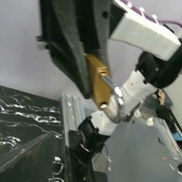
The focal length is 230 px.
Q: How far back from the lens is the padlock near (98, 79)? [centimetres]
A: 21.7 cm
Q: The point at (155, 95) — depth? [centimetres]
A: 286.1 cm
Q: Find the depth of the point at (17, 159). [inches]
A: 3.7 in
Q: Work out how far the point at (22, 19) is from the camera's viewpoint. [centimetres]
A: 70.9 cm
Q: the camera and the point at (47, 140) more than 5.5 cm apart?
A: yes
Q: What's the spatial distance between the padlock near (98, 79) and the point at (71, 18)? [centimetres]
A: 6.6 cm
